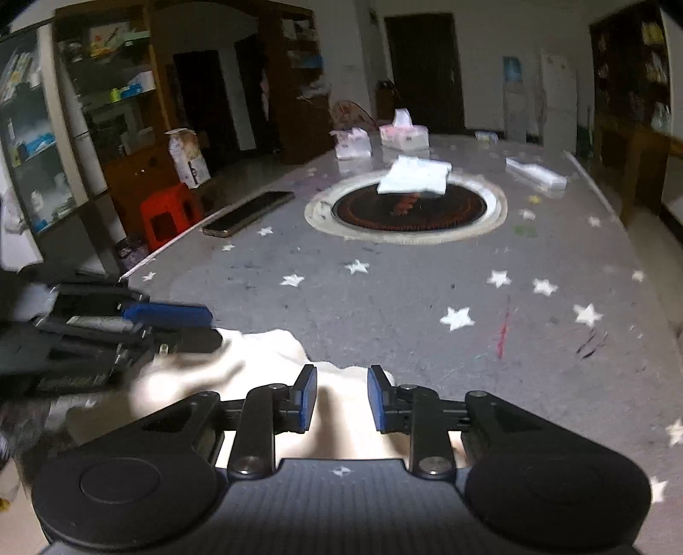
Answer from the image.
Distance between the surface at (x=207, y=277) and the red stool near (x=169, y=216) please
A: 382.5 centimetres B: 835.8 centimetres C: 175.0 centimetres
C
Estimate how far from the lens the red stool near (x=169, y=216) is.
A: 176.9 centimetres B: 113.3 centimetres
A
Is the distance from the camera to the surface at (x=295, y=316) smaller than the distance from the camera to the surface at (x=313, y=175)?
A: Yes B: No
A
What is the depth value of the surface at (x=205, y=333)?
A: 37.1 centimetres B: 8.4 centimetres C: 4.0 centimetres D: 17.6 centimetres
D
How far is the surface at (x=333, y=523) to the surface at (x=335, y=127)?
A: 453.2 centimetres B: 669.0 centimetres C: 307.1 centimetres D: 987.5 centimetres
A
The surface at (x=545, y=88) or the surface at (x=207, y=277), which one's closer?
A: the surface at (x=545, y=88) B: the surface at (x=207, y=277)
B
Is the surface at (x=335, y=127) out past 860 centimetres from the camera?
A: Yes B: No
B
